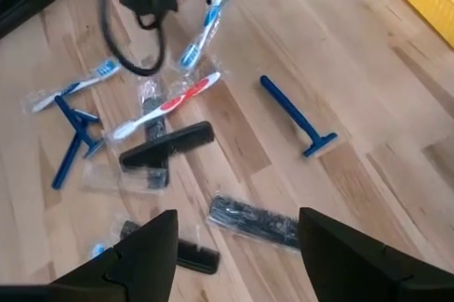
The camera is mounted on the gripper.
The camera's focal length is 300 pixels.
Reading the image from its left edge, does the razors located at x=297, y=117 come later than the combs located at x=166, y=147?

yes

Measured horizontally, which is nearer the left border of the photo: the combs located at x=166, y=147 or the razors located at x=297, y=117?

the combs

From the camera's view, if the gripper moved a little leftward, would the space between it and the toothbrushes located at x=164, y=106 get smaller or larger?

smaller

